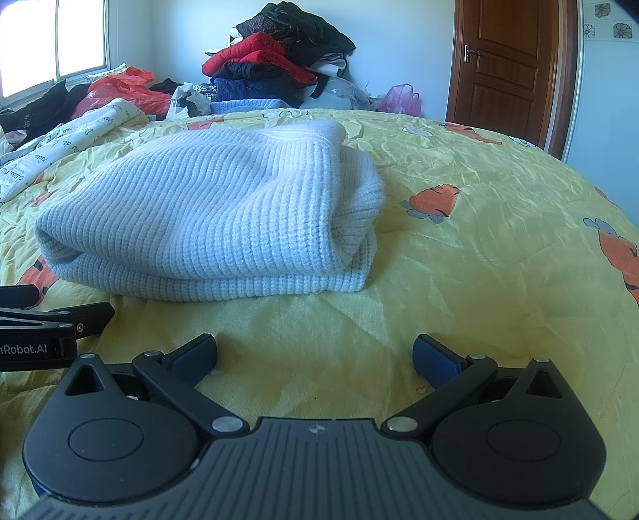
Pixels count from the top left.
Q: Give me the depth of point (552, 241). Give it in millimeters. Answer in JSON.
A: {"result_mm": 216}
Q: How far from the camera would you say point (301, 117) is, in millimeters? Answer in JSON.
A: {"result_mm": 563}
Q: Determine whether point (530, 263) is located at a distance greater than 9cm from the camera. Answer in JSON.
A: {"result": true}
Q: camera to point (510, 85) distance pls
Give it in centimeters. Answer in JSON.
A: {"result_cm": 157.0}
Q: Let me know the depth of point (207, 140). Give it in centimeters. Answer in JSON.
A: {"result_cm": 20.2}
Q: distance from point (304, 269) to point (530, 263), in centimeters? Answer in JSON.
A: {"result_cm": 18.0}
